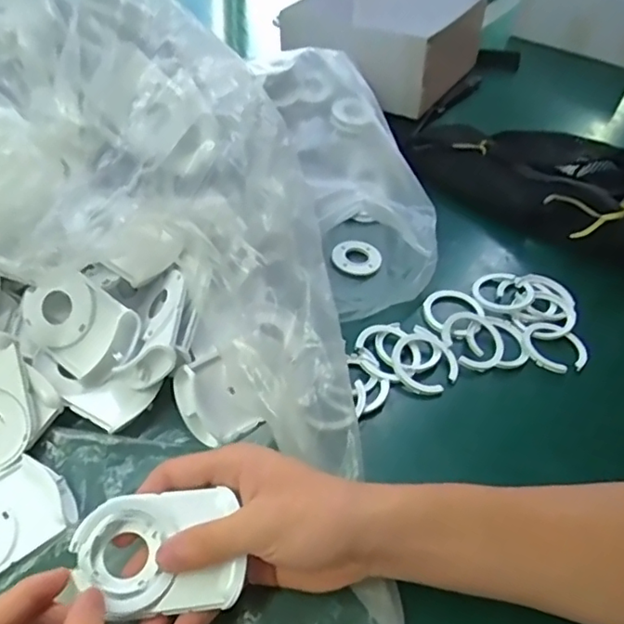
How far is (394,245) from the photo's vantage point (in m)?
0.53

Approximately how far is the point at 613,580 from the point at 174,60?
44.6cm

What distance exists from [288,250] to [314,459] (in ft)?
0.48

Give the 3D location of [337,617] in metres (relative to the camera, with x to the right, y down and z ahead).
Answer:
(0.014, 0.167, 0.319)

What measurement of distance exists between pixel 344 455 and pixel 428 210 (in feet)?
0.85

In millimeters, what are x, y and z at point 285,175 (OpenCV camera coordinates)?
(-21, -107, 453)

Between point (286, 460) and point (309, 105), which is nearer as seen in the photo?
point (286, 460)

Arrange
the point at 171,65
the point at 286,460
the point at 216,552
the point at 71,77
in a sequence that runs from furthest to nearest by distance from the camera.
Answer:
the point at 171,65
the point at 71,77
the point at 286,460
the point at 216,552

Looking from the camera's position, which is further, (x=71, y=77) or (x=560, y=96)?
(x=560, y=96)

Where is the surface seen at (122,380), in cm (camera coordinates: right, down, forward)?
(-12.8, 4.6, 39.4)

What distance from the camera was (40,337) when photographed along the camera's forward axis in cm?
40.0

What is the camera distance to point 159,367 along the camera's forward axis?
37.1cm

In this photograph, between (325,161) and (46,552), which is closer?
(46,552)

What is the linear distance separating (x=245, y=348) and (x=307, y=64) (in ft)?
1.24

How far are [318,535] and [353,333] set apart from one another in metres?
0.20

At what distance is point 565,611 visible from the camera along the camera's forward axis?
1.025ft

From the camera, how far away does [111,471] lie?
368 mm

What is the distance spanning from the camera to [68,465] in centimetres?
36.9

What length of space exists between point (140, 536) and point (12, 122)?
0.779ft

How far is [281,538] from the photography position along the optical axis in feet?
0.94

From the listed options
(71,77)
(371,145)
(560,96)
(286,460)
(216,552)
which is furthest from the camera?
(560,96)

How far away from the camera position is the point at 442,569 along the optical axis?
0.991 feet

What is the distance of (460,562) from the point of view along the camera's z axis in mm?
298
